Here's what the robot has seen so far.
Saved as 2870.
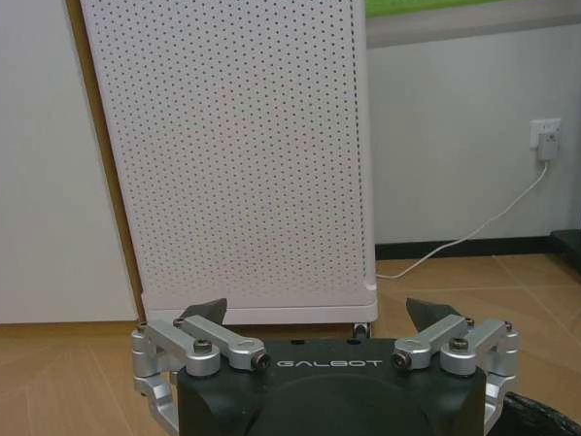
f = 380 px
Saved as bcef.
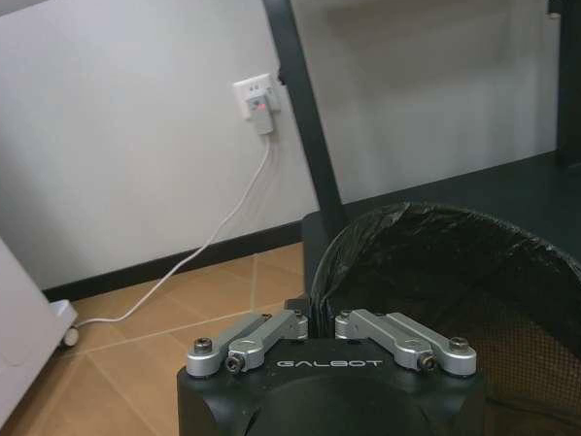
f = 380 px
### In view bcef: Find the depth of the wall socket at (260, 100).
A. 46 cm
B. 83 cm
B.

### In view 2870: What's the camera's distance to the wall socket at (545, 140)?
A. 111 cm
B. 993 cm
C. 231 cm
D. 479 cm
A.

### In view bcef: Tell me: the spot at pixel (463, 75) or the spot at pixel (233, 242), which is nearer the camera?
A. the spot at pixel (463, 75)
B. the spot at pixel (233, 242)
A.

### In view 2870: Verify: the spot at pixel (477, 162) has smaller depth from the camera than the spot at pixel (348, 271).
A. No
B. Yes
A.

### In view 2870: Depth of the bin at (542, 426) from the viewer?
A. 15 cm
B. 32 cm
B.

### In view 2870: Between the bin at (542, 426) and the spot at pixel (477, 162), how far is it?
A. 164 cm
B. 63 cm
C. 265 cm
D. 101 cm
D.

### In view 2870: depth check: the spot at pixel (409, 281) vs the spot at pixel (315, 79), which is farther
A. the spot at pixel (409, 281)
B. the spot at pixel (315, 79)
A.

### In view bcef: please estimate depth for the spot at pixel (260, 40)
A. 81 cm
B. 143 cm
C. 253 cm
A.

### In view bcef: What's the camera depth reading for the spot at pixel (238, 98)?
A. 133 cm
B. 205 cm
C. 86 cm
C.

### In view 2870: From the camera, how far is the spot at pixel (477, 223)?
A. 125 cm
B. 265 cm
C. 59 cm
A.

